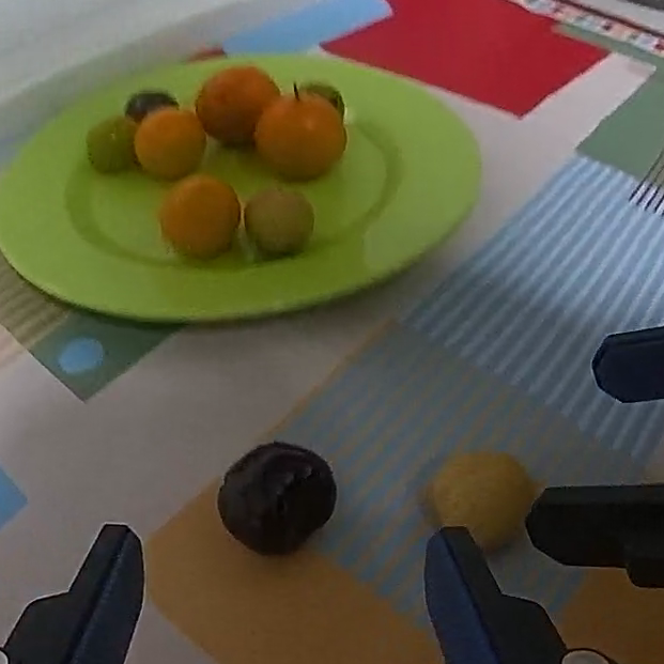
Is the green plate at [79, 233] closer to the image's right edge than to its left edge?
no
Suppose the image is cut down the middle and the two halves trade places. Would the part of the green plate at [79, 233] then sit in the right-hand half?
yes
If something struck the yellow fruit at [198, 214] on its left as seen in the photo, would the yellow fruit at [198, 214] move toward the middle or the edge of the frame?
the middle
